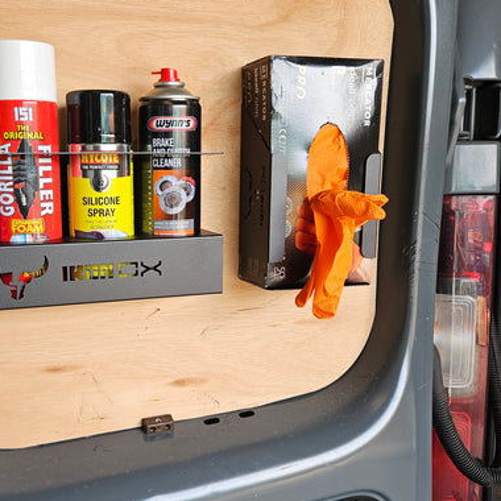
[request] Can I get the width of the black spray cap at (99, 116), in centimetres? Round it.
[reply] 6 centimetres
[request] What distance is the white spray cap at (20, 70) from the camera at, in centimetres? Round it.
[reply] 58 centimetres
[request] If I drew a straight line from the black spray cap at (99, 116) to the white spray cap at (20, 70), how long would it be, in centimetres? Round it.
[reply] 8 centimetres
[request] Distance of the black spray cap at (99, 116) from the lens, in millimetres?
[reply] 610 millimetres
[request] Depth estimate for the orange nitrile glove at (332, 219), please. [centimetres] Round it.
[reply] 67 centimetres
